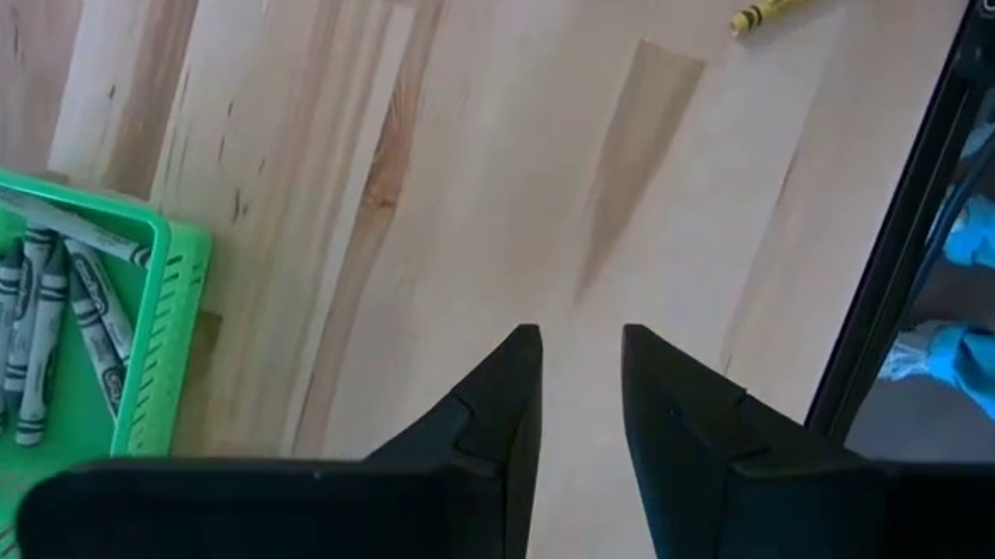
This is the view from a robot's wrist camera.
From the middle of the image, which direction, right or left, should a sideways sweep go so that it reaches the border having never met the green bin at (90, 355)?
Right.

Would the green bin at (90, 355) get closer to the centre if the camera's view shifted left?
Yes.

